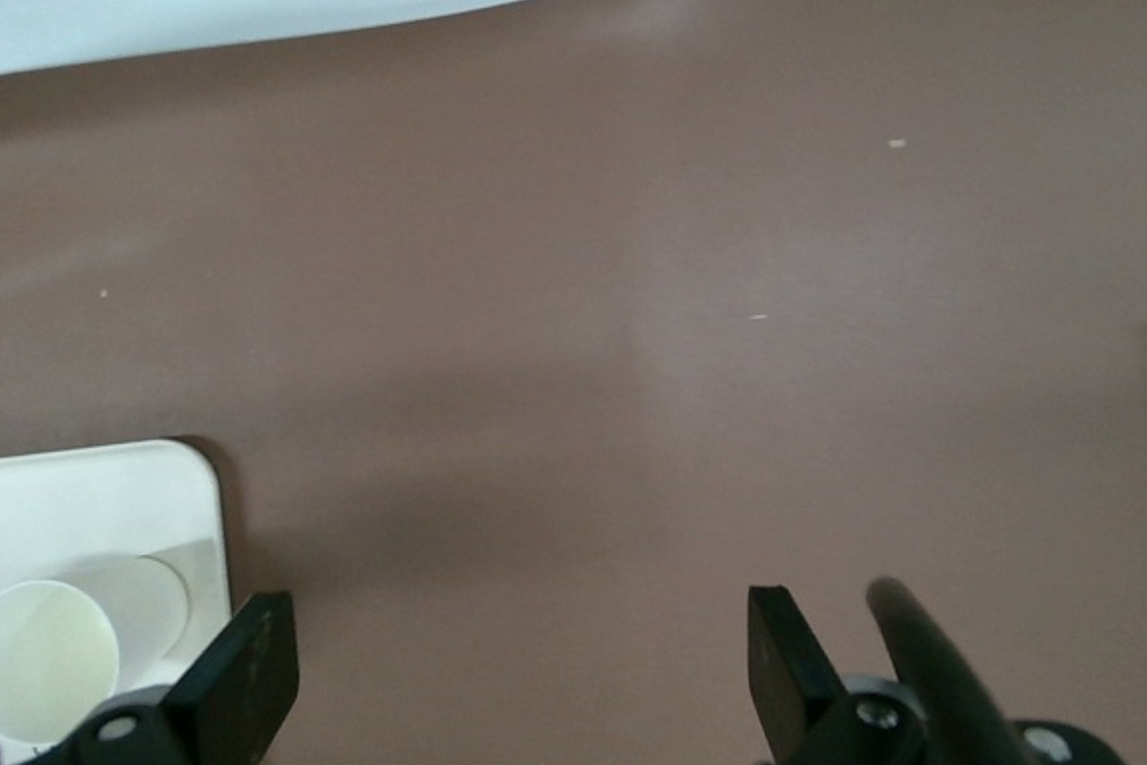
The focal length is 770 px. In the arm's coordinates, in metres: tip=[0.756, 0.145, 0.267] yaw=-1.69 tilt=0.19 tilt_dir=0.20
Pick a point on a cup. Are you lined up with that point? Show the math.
Cup: at (48, 649)
Going straight down, the gripper lands at: (577, 457)
Gap right in the image ~ -0.261 m
Gap up in the image ~ -0.088 m
Image right, in the arm's axes = (cos(yaw), sin(yaw)) = (cos(-1.69), sin(-1.69)) = (-0.119, -0.993)
Image up, in the arm's axes = (-sin(yaw), cos(yaw)) = (0.993, -0.119)
Move = gap right * image right + gap up * image up = -0.261 * (-0.119, -0.993) + (-0.088) * (0.993, -0.119) = (-0.056, 0.270) m
New position = tip + move = (0.756, 0.145) + (-0.056, 0.270) = (0.700, 0.415) m
Length of the move = sqrt((-0.056)**2 + 0.270**2) = 0.276 m
Lined up (within 0.02 m)? 0.276 >= 0.02, so no
